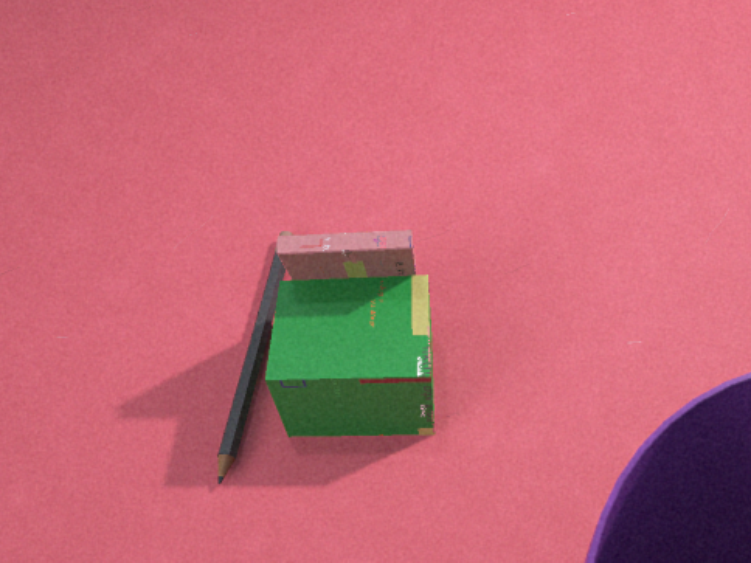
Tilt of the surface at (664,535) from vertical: 13°
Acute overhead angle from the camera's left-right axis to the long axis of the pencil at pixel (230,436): 83°
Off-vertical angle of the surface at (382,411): 0°
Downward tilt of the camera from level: 50°
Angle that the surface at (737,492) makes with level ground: 80°
